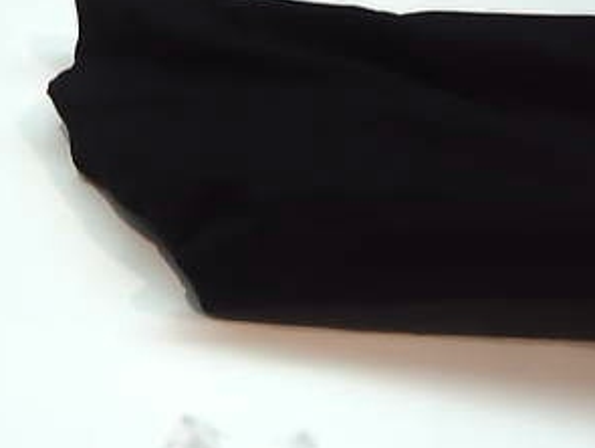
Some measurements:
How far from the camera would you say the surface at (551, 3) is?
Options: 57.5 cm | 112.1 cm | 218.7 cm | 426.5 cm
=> 57.5 cm
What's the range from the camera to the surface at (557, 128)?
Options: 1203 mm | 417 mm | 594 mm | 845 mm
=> 417 mm
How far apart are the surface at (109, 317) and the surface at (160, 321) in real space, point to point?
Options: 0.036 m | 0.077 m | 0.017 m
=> 0.017 m
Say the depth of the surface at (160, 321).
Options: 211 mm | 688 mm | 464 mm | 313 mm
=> 313 mm
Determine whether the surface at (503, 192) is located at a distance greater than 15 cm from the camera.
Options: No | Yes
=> Yes
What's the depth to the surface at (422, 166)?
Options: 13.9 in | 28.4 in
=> 13.9 in
